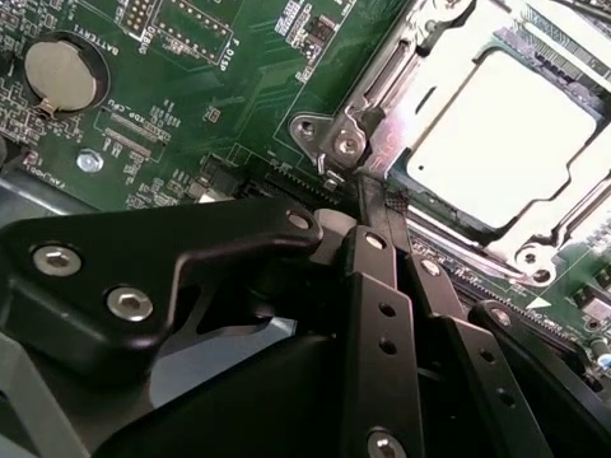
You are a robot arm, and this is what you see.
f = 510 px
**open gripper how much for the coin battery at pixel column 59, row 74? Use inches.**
0.9 inches

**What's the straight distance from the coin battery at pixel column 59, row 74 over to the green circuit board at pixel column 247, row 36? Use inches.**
2.1 inches

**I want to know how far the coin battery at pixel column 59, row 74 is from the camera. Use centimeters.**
13.9 centimeters

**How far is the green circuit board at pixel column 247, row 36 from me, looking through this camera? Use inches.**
5.4 inches

